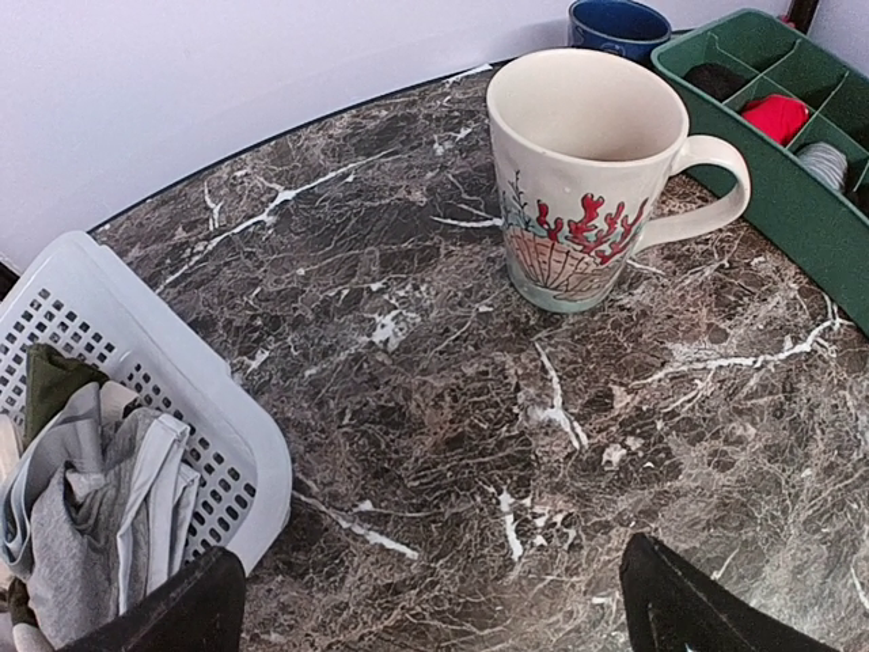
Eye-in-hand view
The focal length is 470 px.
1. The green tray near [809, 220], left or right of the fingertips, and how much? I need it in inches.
10.4 to the right
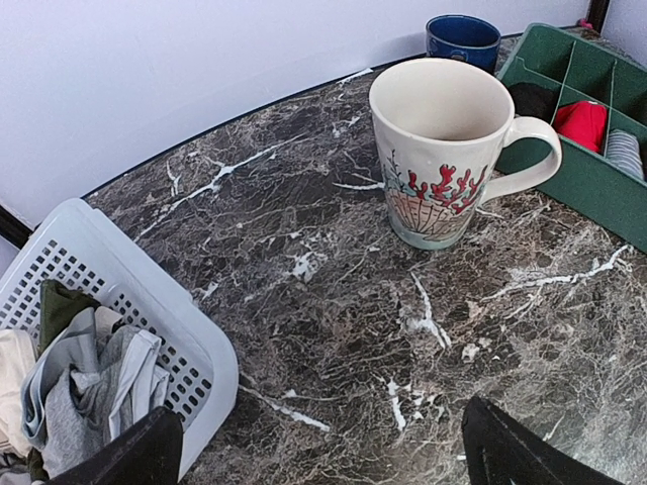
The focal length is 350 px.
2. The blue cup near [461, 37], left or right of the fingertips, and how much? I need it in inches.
7.1 to the right
